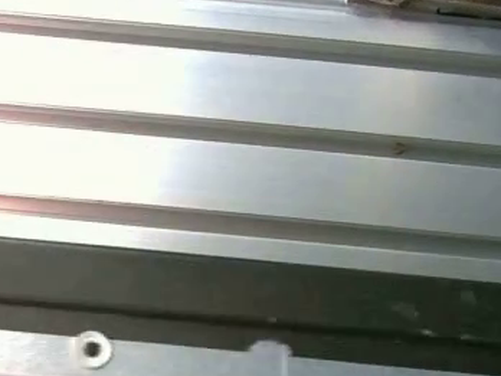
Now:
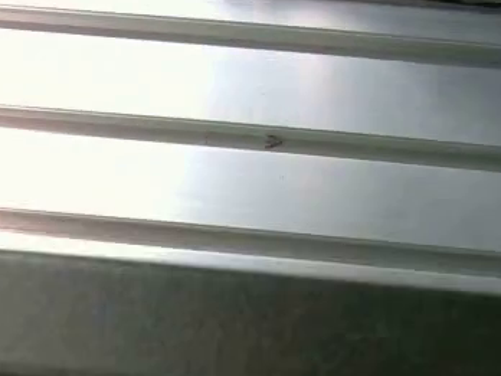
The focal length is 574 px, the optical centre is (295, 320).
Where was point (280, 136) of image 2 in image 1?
[408, 144]
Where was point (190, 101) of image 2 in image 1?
[333, 114]
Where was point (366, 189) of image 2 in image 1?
[487, 192]
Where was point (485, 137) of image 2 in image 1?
out of view
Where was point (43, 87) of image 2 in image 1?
[202, 99]
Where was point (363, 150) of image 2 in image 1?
[483, 158]
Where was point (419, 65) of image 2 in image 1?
out of view
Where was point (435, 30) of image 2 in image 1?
out of view
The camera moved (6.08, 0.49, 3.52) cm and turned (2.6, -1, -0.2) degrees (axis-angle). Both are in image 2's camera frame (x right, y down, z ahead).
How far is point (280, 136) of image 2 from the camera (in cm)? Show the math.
Same point in image 1: (408, 144)
Lens distortion: small
Corrected for the turn = (408, 144) rotated by (-2.6, 1, 0.2) degrees = (417, 172)
Disparity in x = 417 - 280 = 137 px
Pixels from centre = 417 - 295 = 122 px
Depth = (focal length * move right - pixels from centre * move ahead) / disparity = (574 * 6.08 - 122 * 3.52) / 137 = (3489.92 - 429.44) / 137 = 3060.48 / 137 = 22.3 cm
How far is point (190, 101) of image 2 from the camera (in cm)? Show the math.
Same point in image 1: (333, 114)
Lens distortion: small
Corrected for the turn = (333, 114) rotated by (-2.6, 1, 0.2) degrees = (343, 143)
Disparity in x = 343 - 190 = 153 px
Pixels from centre = 343 - 295 = 48 px
Depth = (focal length * move right - pixels from centre * move ahead) / disparity = (574 * 6.08 - 48 * 3.52) / 153 = (3489.92 - 168.96) / 153 = 3320.96 / 153 = 21.7 cm
